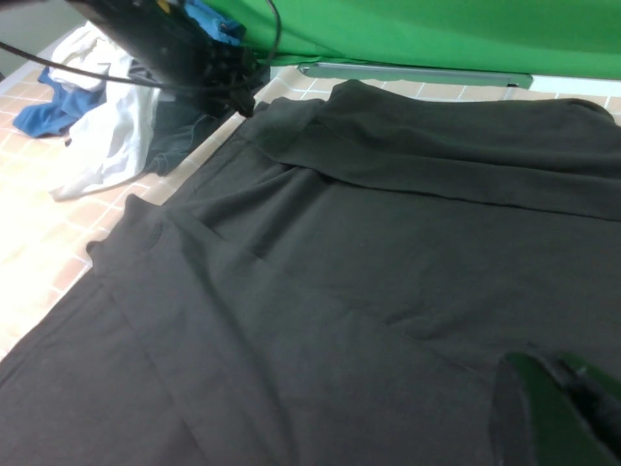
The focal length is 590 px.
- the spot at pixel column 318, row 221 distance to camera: 551 millimetres.
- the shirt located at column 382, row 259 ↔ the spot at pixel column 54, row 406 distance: 295 millimetres.
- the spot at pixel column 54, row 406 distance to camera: 478 millimetres.
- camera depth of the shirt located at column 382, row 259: 501 millimetres.
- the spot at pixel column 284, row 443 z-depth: 405 millimetres.
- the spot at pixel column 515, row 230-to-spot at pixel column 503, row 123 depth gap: 86 millimetres.
